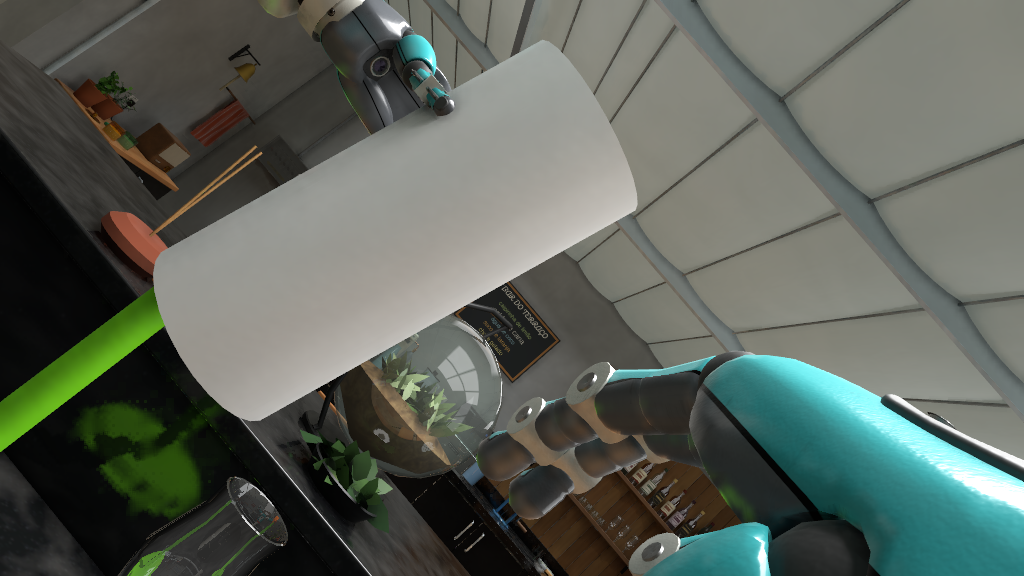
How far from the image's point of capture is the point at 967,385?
2178 mm

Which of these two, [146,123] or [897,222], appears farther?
[146,123]

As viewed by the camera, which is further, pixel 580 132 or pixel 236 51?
pixel 236 51

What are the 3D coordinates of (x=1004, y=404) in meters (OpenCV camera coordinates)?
(1.643, 0.389, 2.123)

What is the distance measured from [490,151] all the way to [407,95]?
0.099 metres

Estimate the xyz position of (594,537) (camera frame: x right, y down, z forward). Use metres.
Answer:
(0.620, 1.876, 4.785)

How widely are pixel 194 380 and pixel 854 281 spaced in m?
2.281

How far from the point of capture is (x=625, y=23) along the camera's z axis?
2.376 meters

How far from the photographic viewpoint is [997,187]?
1.565m

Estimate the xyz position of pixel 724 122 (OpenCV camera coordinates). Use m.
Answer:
(0.759, -0.591, 2.275)

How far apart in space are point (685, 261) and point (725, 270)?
32.8 centimetres

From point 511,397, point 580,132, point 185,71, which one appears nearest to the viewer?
point 580,132

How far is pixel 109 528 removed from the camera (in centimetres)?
56.5

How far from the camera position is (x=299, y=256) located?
274 mm

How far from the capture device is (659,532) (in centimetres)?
484.1

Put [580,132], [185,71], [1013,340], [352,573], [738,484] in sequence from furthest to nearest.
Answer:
[185,71]
[1013,340]
[352,573]
[580,132]
[738,484]

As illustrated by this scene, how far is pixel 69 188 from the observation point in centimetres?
64.5

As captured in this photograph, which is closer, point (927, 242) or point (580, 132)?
point (580, 132)

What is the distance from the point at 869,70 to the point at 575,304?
11.370ft

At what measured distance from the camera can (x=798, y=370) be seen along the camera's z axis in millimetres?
77

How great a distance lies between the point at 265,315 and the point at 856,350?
2.731m

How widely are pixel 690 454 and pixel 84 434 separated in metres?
0.632

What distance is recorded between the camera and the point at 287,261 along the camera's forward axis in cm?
27.4
